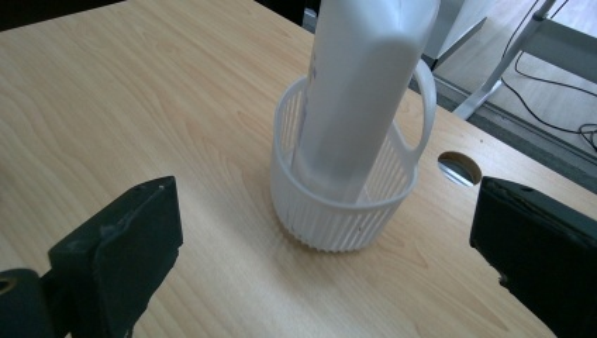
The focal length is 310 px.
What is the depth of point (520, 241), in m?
0.072
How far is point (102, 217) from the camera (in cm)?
6.6
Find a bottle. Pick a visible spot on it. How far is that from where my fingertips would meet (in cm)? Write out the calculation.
Where the fingertips would meet: at (322, 186), depth ≈ 11.2 cm
Bottle: at (372, 31), depth ≈ 13.5 cm
Ahead = object depth − fingertip depth = 13.5 − 11.2 = 2.3 cm
Right of the fingertips ≈ 2.4 cm
Down from the fingertips ≈ -6.7 cm
Straight-line distance = √(ahead² + right² + down²) = √(2.3² + 2.4² + (-6.7)²) = 7.5 cm
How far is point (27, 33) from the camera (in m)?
0.410
